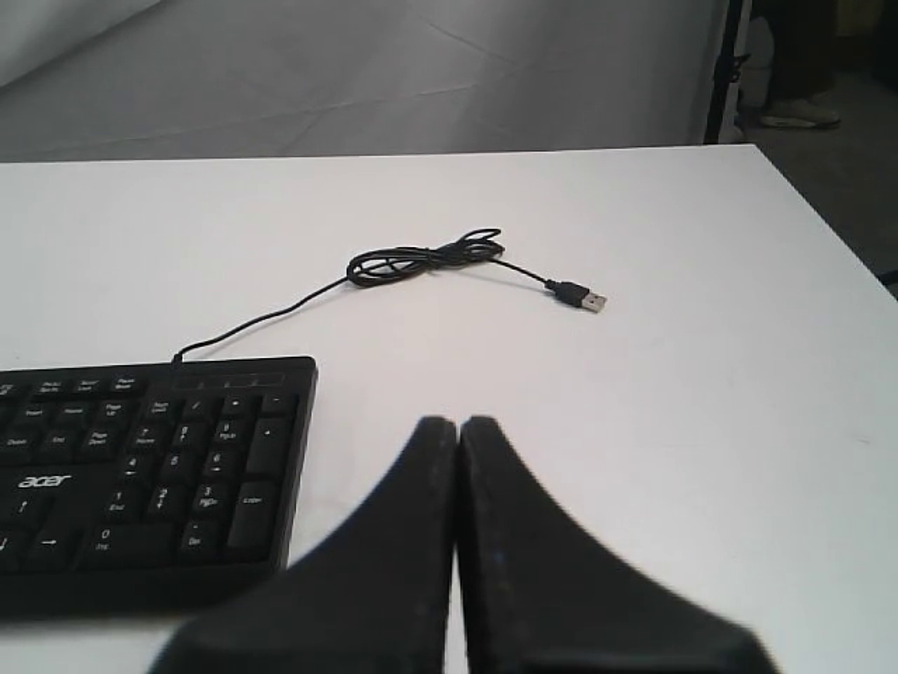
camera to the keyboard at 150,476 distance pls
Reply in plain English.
Its depth is about 31 cm.
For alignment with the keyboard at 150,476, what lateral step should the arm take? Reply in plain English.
Approximately 13 cm to the left.
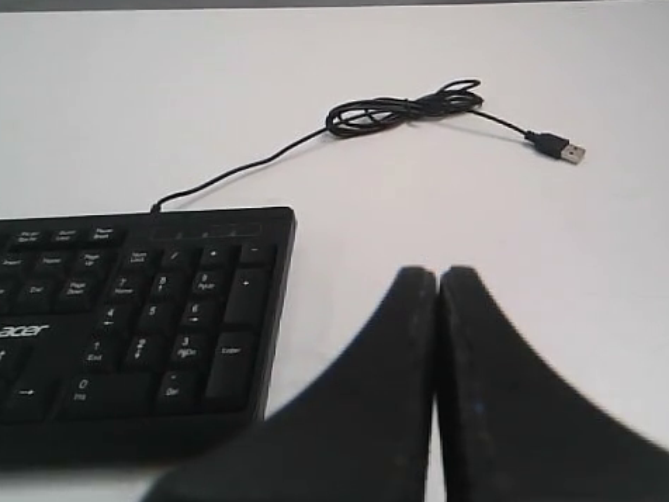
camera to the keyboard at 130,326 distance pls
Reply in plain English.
Its depth is about 31 cm.
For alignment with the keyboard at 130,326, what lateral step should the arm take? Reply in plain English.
Approximately 13 cm to the left.
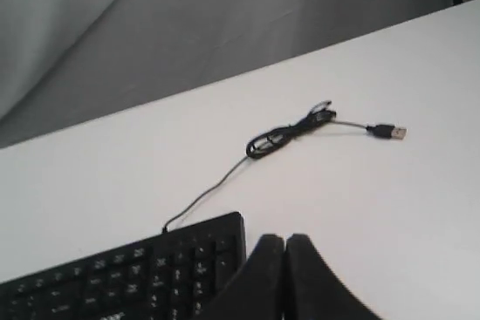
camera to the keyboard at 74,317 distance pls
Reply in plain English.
Its depth is about 36 cm.
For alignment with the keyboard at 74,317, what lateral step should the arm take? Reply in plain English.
Approximately 17 cm to the left.
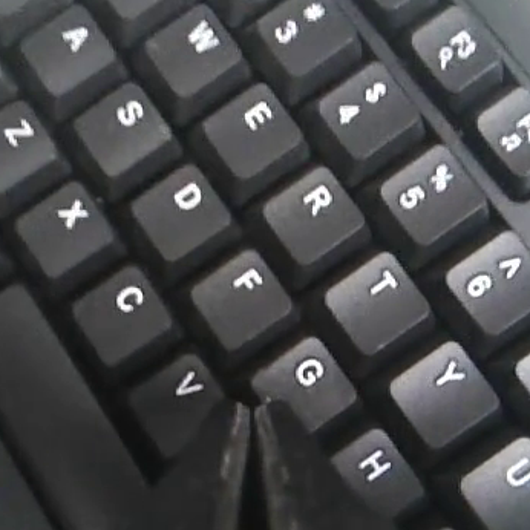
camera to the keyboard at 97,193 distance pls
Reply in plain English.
Its depth is about 14 cm.
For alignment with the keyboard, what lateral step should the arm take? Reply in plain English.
Approximately 3 cm to the left.
